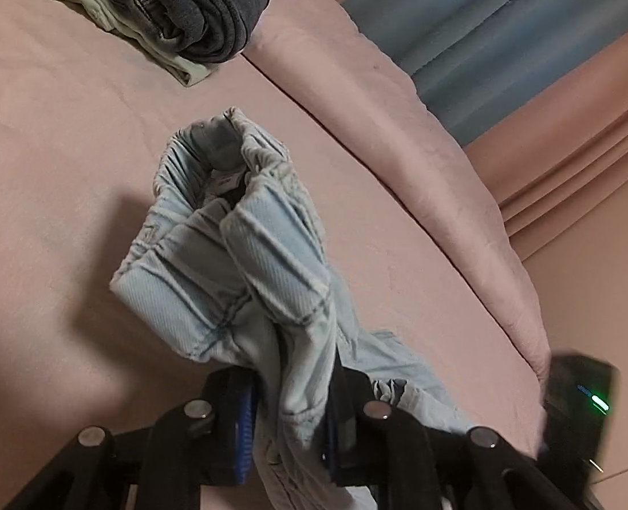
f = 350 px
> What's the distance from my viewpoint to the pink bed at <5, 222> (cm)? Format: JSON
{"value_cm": 12.3}
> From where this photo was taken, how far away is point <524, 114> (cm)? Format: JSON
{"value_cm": 119.2}
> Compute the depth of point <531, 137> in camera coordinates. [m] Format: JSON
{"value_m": 1.244}
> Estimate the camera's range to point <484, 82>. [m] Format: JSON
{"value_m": 1.136}
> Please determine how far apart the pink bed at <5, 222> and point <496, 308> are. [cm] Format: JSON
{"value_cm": 85.0}
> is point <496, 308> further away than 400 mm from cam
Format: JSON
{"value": true}
